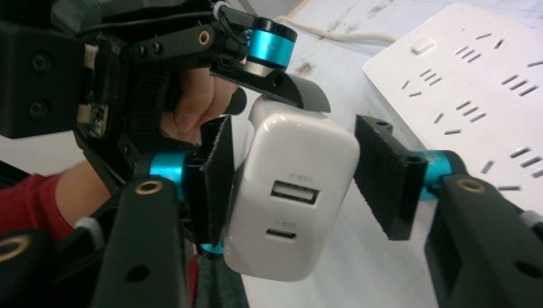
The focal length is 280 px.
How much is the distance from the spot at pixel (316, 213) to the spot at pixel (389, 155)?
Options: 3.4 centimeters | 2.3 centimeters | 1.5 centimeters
3.4 centimeters

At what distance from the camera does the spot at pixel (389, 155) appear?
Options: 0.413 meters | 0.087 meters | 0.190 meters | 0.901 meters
0.087 meters

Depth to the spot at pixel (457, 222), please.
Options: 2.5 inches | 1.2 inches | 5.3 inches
2.5 inches

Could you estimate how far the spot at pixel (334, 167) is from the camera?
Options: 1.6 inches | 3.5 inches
3.5 inches

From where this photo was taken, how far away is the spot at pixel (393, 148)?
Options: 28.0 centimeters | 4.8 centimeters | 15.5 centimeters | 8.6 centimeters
8.6 centimeters

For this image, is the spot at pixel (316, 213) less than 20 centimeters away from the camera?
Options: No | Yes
Yes

